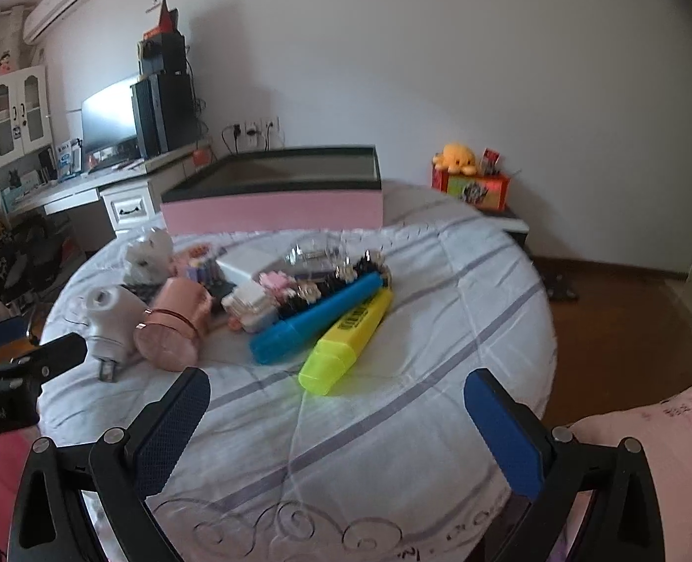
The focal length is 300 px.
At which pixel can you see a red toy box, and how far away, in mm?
[474, 189], 1162 mm

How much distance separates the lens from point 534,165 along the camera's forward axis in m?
1.243

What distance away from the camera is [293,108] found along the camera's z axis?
1216mm

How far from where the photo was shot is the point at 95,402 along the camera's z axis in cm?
13.9

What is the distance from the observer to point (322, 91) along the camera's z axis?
3.826ft

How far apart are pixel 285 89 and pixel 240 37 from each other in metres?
0.368

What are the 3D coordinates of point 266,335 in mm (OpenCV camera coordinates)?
(-49, 34, 182)

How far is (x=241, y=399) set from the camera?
0.155 m

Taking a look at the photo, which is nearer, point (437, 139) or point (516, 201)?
point (437, 139)

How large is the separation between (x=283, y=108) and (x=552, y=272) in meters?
1.672

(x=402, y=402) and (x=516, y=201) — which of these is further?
(x=516, y=201)

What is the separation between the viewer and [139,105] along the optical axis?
0.893 m

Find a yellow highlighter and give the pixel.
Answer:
[346, 340]

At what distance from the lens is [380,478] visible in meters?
0.118

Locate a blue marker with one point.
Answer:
[316, 318]

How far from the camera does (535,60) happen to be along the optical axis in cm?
94.6

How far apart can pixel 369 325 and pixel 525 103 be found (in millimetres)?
1508

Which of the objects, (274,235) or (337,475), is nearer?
(337,475)

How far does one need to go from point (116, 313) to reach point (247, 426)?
0.120 metres

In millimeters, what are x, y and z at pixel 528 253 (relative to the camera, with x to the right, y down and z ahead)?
(792, -121, 1151)
